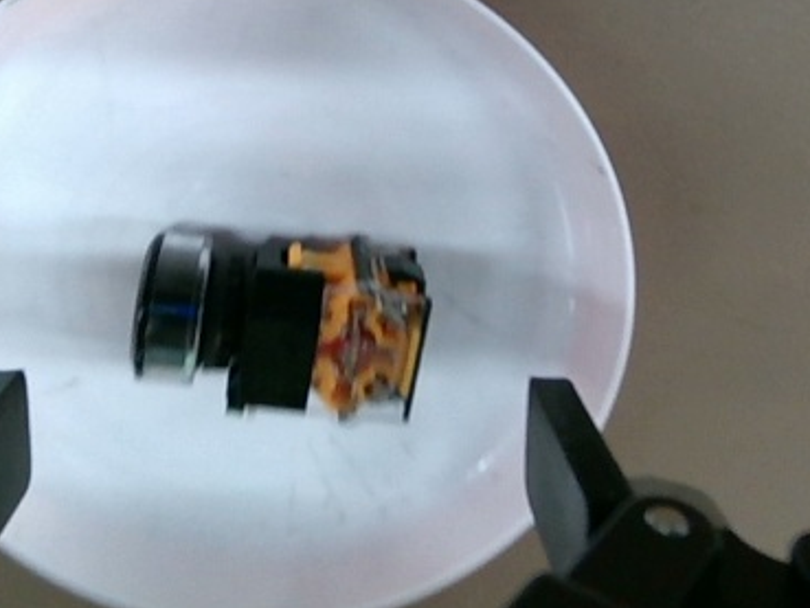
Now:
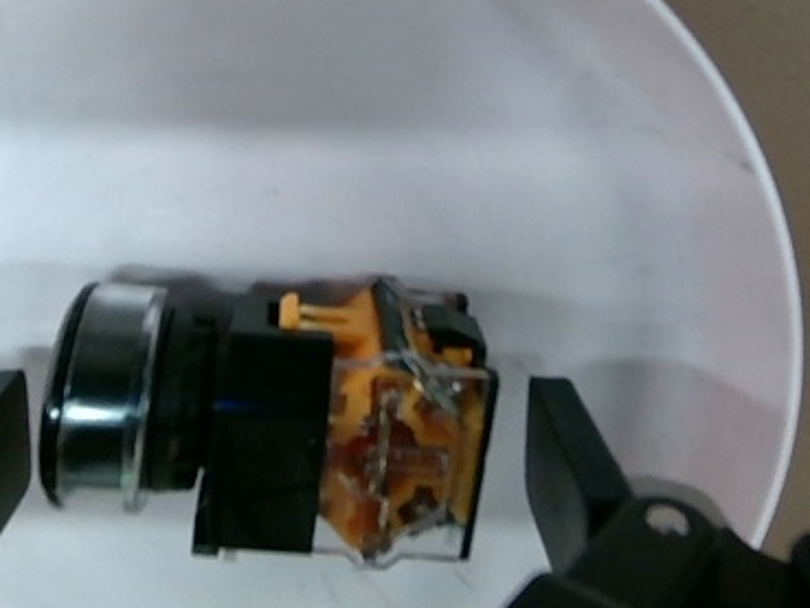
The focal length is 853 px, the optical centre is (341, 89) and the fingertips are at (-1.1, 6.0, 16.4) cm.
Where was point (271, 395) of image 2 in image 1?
[283, 311]
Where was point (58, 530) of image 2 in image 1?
[138, 393]
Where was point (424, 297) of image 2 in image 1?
[386, 250]
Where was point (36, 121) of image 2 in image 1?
[122, 120]
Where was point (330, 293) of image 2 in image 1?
[323, 243]
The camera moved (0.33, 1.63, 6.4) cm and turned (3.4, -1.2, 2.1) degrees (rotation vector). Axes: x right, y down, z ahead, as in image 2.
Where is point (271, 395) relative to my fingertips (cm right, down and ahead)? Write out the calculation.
In image 1: (283, 311)
Lens distortion: small
Without the rotation = (283, 311) rotated by (-3.4, 1.2, -2.1) degrees = (309, 367)
Disparity in x = 309 - 271 = 38 px
Pixels from centre = 309 - 341 = -32 px
Depth = (focal length * move right - pixels from centre * move ahead) / disparity = (853 * 0.33 - (-32) * 6.4) / 38 = (281.49 - (-204.8)) / 38 = 486.29 / 38 = 12.8 cm
Right of the camera = (x - centre x) * depth / focal length = (271 - 341) * 12.8 / 853 = -1.1 cm
Down from the camera = (y - centre y) * depth / focal length = (395 - 89) * 12.8 / 853 = 4.6 cm
Offset = (right, down, depth) - fingertips = (-1.1, 4.6, 12.8) - (-1.1, 6.0, 16.4) = (0.0, -1.4, -3.6) cm
Is that point where the fingertips would close? maybe
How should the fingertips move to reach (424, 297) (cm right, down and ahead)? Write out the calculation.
In image 1: (386, 250)
Lens distortion: small
Without the rotation = (386, 250) rotated by (-3.4, 1.2, -2.1) degrees = (412, 301)
Disparity in x = 412 - 424 = -12 px
Pixels from centre = 412 - 341 = 71 px
Depth = (focal length * move right - pixels from centre * move ahead) / disparity = (853 * 0.33 - 71 * 6.4) / (-12) = (281.49 - 454.4) / (-12) = -172.91 / (-12) = 14.4 cm
Right of the camera = (x - centre x) * depth / focal length = (424 - 341) * 14.4 / 853 = 1.4 cm
Down from the camera = (y - centre y) * depth / focal length = (297 - 89) * 14.4 / 853 = 3.5 cm
Offset = (right, down, depth) - fingertips = (1.4, 3.5, 14.4) - (-1.1, 6.0, 16.4) = (2.5, -2.5, -2.0) cm
Is that point where the fingertips would close? no
